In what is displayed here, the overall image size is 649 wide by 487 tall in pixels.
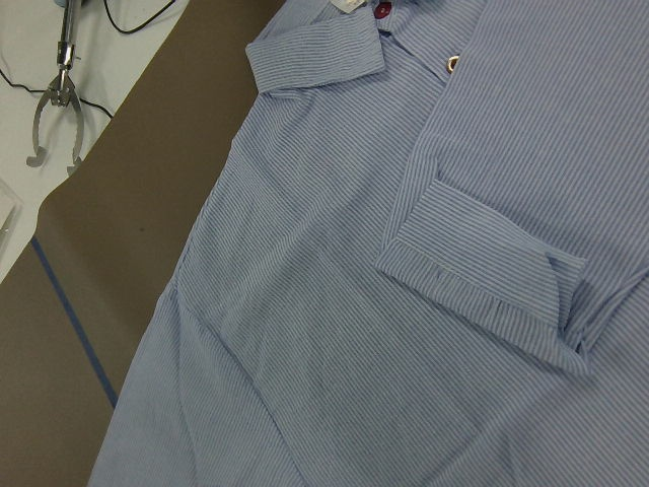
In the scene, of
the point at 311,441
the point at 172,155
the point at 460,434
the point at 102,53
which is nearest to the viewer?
the point at 460,434

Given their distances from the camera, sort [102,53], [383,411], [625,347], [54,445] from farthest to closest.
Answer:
[102,53] → [54,445] → [383,411] → [625,347]

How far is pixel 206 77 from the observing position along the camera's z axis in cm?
40.5

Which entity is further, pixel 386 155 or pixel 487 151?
pixel 386 155

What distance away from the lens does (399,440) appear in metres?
0.289

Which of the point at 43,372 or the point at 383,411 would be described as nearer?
the point at 383,411

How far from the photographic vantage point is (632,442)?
233 millimetres

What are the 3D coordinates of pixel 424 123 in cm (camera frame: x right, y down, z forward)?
(6.5, -7.8, 30.9)

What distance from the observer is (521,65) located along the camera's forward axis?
278 mm

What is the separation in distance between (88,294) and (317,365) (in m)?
0.256

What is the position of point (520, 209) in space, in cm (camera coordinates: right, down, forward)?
(11.1, -1.9, 26.8)

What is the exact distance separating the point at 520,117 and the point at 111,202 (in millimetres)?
364

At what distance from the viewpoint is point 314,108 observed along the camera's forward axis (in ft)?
1.143

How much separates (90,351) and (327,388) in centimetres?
25.0

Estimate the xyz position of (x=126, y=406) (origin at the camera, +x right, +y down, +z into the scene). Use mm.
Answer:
(-173, 142, 405)

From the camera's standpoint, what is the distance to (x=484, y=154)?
0.926 ft

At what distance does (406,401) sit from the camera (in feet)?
0.948

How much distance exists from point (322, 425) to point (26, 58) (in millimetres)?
753

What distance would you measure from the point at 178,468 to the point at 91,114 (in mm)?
493

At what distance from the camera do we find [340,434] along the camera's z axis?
30.9 cm

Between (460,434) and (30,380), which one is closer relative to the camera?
(460,434)

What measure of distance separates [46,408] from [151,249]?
0.204m

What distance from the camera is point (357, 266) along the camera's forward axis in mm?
316
